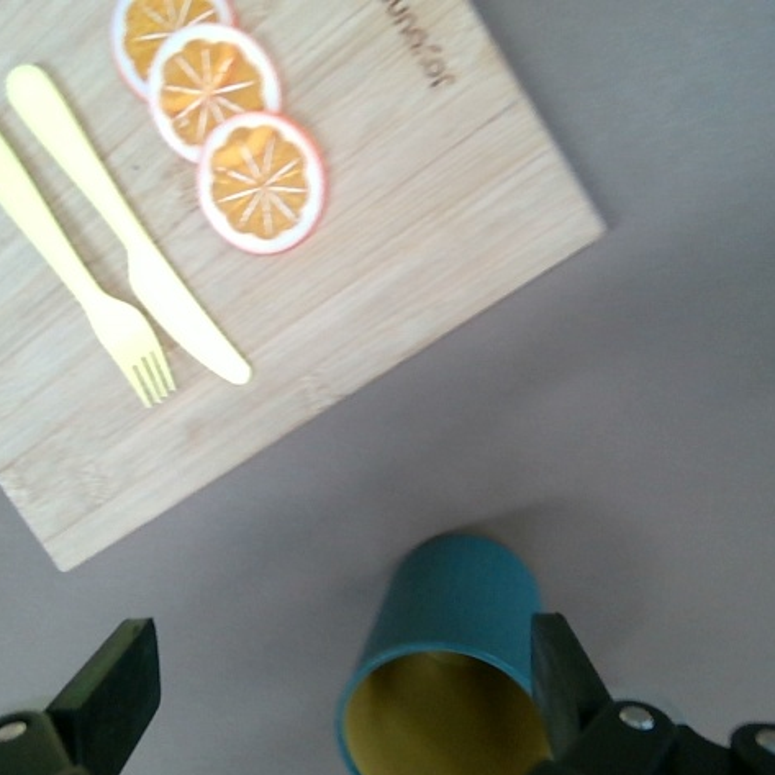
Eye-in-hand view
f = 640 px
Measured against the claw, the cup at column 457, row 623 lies right.
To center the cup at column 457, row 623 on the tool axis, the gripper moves 38 mm to the right and 34 mm down.
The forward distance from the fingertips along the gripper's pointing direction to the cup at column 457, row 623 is 69 mm.
